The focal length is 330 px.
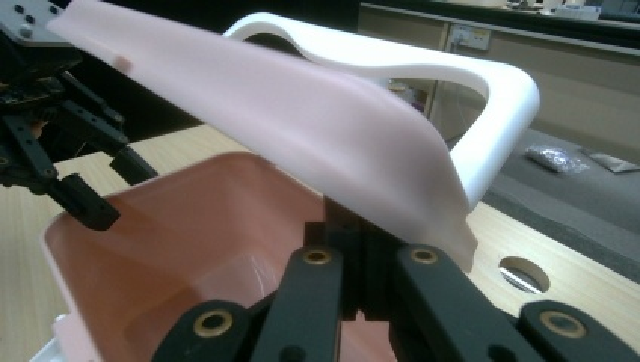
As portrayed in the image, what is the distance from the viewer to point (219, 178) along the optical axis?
288 millimetres

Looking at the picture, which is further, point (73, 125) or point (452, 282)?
point (73, 125)

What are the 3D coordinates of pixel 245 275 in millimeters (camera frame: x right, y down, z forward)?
(-76, 96, 334)

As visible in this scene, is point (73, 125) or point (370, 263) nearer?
point (370, 263)

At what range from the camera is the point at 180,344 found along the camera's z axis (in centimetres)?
5.0

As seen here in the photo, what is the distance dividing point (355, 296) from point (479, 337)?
0.116ft

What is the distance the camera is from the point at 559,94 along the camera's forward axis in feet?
4.098

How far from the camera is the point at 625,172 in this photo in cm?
171.6

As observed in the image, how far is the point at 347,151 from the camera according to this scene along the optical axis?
0.072 m

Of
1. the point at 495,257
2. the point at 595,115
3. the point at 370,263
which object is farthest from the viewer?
the point at 595,115

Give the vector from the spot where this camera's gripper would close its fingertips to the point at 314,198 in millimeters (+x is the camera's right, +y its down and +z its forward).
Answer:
(-13, 7, 142)

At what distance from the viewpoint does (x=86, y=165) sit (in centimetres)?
49.6

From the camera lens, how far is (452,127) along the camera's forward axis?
64.94 inches

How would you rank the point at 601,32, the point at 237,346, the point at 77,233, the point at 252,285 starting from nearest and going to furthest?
the point at 237,346, the point at 77,233, the point at 252,285, the point at 601,32

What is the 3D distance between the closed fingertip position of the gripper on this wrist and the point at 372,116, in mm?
46

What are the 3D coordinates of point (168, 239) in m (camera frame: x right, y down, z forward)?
(-0.130, 0.050, 0.281)

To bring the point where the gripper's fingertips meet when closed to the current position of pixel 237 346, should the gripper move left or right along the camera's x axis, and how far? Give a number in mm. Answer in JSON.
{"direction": "left", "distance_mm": 21}

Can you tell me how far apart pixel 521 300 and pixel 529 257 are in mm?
69

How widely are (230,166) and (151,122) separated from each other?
560 mm

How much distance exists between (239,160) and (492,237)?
31.3cm

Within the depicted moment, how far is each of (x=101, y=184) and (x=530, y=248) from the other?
564 millimetres

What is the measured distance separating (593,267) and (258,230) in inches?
14.60

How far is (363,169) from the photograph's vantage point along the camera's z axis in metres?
0.072

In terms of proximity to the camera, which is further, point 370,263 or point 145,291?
point 145,291

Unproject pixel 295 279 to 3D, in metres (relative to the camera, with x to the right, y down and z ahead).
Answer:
(-0.005, 0.019, 0.064)

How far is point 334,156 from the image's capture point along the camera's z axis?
0.073m

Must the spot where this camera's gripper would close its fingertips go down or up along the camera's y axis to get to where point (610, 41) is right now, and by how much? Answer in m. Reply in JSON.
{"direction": "up", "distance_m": 0.350}
